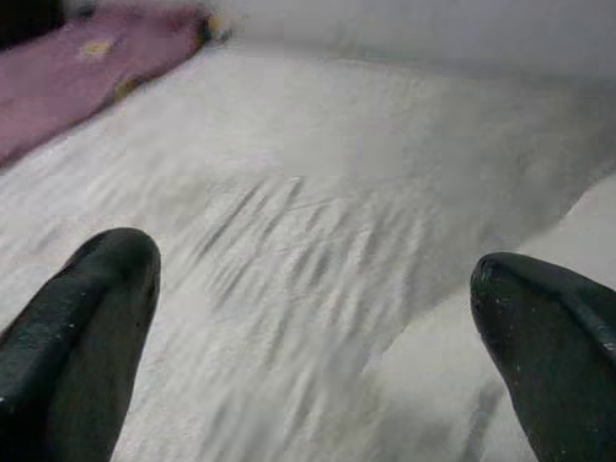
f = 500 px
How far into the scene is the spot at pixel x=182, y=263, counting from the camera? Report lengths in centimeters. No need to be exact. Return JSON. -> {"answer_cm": 66}
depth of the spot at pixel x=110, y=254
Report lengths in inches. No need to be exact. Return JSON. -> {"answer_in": 3}
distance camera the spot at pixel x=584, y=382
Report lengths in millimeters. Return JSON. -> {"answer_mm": 70}
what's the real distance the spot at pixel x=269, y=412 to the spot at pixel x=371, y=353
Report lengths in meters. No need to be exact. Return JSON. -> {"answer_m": 0.13}
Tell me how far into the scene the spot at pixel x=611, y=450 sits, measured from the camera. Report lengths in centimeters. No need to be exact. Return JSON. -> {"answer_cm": 7}
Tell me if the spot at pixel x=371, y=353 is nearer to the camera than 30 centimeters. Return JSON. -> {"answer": false}
